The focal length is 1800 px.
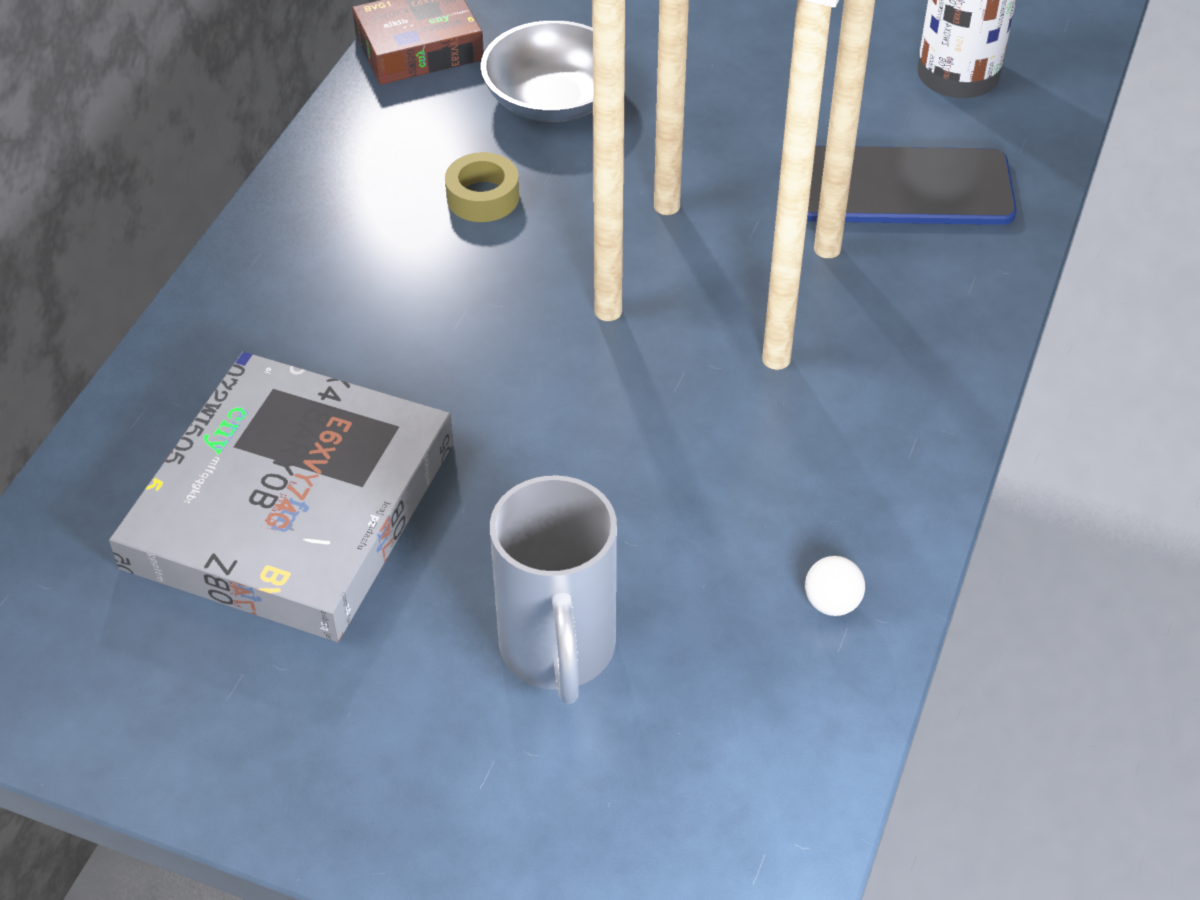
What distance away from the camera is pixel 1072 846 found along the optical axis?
5.879 ft

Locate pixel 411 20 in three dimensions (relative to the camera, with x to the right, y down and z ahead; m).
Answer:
(-0.139, -0.318, 1.331)

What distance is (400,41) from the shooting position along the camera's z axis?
4.312 ft

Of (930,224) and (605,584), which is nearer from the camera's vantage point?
(605,584)

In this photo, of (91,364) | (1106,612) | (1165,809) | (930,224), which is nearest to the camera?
(930,224)

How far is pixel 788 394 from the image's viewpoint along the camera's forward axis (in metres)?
1.126

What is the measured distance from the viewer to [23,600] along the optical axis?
102.5 cm

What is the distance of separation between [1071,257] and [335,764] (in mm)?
1629

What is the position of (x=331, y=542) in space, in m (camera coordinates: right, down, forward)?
(-0.151, 0.052, 1.014)

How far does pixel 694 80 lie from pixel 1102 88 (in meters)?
0.299

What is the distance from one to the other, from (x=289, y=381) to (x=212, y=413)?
50 mm

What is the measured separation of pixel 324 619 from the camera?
99.1 centimetres

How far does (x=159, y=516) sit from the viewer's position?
1.027 meters

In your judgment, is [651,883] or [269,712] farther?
[269,712]

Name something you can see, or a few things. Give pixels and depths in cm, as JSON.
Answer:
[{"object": "ball", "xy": [835, 585], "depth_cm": 99.3}, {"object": "box", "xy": [285, 495], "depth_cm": 103.6}]

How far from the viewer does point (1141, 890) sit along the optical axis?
1761mm

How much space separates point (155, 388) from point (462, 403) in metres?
0.194

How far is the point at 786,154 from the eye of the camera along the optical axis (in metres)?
1.010
